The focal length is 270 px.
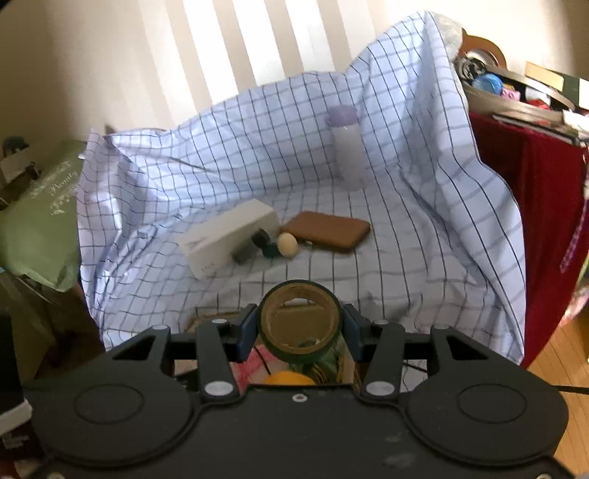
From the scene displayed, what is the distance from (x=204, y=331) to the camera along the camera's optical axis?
0.086 m

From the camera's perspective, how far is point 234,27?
0.527 metres

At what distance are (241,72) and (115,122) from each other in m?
0.425

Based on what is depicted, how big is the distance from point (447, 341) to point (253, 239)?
1.273ft

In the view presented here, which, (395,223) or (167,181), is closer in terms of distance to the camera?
(395,223)

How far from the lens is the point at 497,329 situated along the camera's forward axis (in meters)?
0.295

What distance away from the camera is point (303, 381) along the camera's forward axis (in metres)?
0.271

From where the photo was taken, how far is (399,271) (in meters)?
0.364

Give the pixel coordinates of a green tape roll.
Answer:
[300, 321]

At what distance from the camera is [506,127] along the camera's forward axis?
0.808ft

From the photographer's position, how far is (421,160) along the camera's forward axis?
19.97 inches

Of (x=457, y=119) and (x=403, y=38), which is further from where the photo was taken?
(x=403, y=38)

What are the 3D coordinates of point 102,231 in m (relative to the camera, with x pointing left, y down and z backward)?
(0.445, -0.027, -0.498)

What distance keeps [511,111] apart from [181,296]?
625 millimetres

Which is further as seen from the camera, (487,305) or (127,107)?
(127,107)

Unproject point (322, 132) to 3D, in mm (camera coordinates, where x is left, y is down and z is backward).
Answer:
(-50, -262, -614)

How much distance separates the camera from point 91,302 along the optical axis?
490mm

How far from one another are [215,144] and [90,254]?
397mm
